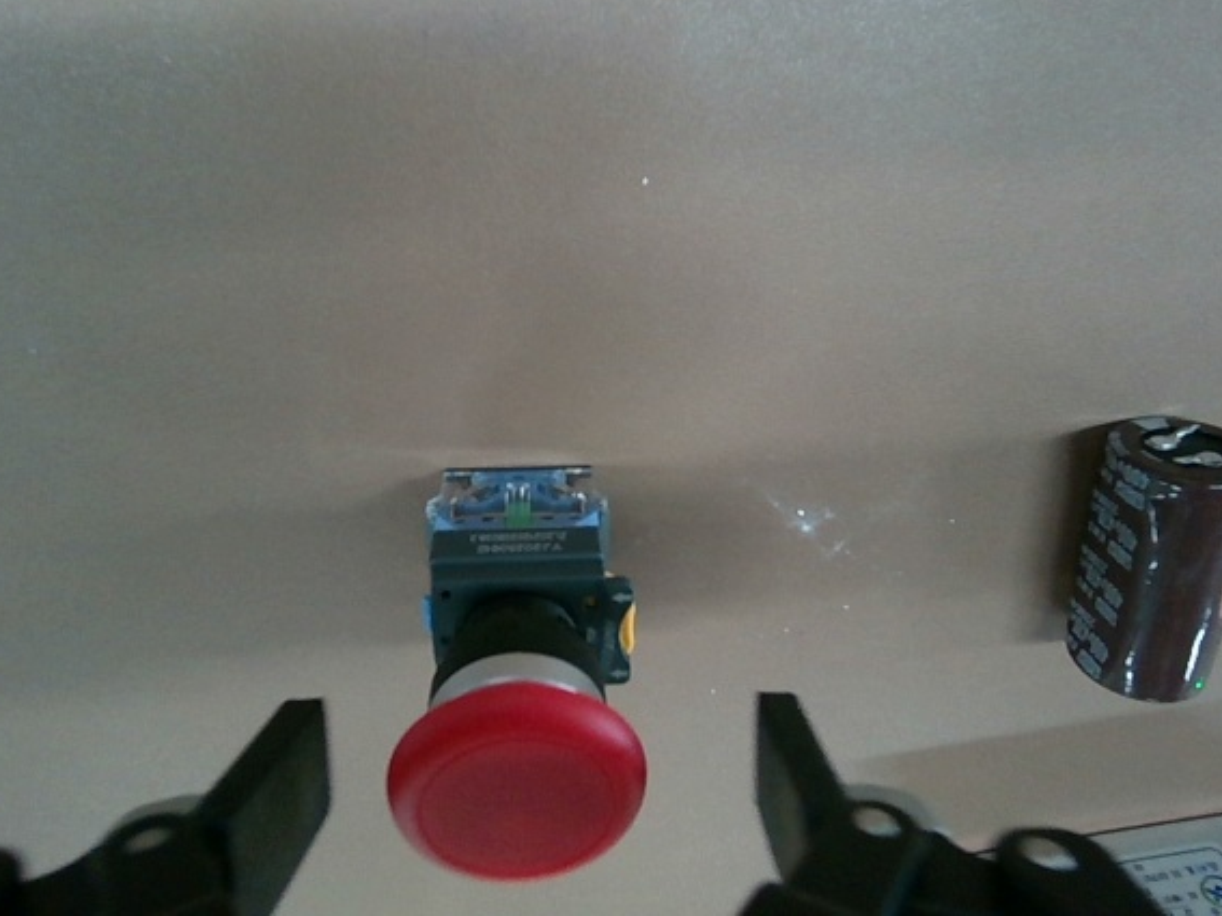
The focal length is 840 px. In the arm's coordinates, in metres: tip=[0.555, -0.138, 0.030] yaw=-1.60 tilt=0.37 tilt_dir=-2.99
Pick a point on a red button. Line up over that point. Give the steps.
Red button: pixel (516, 785)
Going straight down, the gripper lands at: (542, 602)
Error right in the picture ≈ -0.004 m
Error up in the picture ≈ 0.027 m (measured in the arm's xy plane; from this camera angle, the point appears below the landing spot)
Picture right, in the arm's axes = (cos(yaw), sin(yaw)) = (cos(-1.60), sin(-1.60)) = (-0.029, -1.000)
Picture up, in the arm's axes = (-sin(yaw), cos(yaw)) = (1.000, -0.029)
Move = error right · picture right + error up · picture up = -0.004 · (-0.029, -1.000) + 0.027 · (1.000, -0.029) = (0.027, 0.003) m
Goal = tip + move = (0.555, -0.138) + (0.027, 0.003) = (0.582, -0.135) m
Distance to move = √(0.027² + 0.003²) = 0.027 m
Already lined up (within 0.02 m)? 0.027 ≥ 0.02, so no
